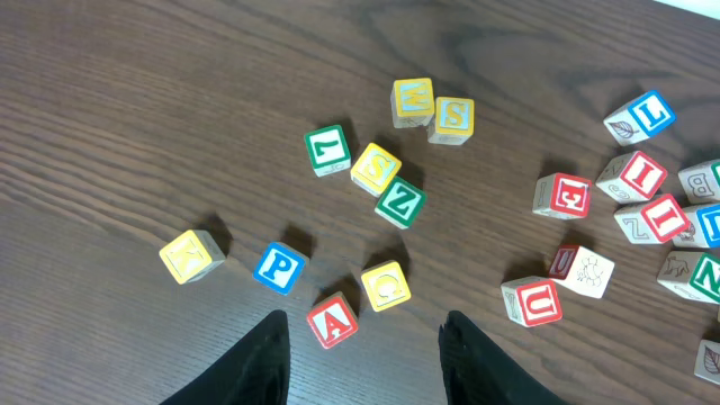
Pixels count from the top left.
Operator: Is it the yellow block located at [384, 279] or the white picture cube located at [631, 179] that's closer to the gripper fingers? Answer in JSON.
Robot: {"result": "yellow block"}
